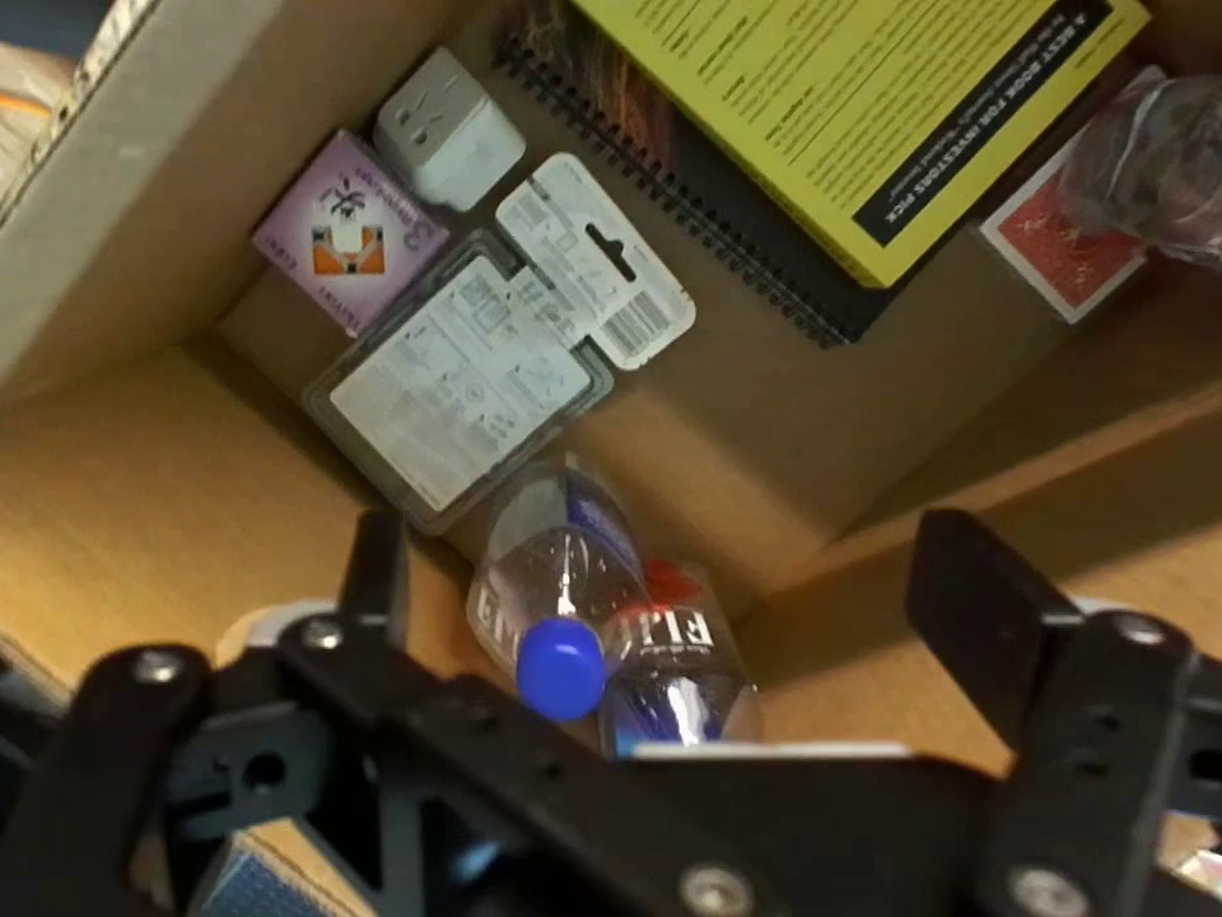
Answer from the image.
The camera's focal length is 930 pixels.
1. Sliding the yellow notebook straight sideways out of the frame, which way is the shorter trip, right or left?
Right.
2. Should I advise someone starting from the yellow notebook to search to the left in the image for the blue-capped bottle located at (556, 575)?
Yes.
